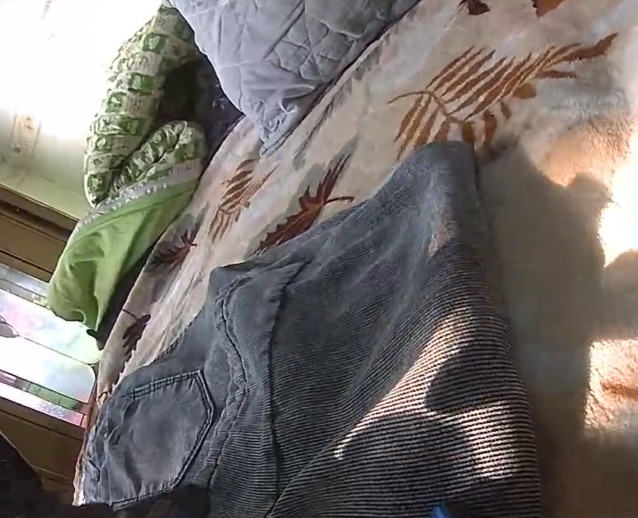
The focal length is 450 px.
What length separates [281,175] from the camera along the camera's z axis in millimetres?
489

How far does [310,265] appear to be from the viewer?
0.811ft

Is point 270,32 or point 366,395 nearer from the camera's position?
point 366,395

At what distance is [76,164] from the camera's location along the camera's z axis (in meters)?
1.248

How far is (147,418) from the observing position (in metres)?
0.330

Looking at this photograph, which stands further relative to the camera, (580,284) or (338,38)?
(338,38)

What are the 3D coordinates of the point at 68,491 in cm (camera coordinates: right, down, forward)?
(-63.8, 54.6, 89.9)

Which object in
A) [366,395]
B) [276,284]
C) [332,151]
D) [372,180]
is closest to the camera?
[366,395]

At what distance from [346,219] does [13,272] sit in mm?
1243

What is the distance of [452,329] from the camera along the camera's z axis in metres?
0.132

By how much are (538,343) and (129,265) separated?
2.376 ft

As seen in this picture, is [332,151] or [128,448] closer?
[128,448]

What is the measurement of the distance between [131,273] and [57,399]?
1.881 feet

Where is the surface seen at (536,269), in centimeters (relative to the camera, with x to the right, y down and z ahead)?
(7.8, 0.0, 15.1)

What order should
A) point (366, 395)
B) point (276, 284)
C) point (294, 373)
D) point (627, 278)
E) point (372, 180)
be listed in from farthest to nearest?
point (372, 180) > point (276, 284) > point (294, 373) > point (366, 395) > point (627, 278)

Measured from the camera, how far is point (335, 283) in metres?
0.217

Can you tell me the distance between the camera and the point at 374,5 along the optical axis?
436 mm

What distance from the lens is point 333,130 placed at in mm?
431

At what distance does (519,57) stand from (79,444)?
120.4cm

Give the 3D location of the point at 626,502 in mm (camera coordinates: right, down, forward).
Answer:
(81, 55, 84)

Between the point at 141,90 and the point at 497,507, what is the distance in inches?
30.63

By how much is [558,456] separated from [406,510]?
0.048 meters

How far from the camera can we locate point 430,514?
10.9 cm
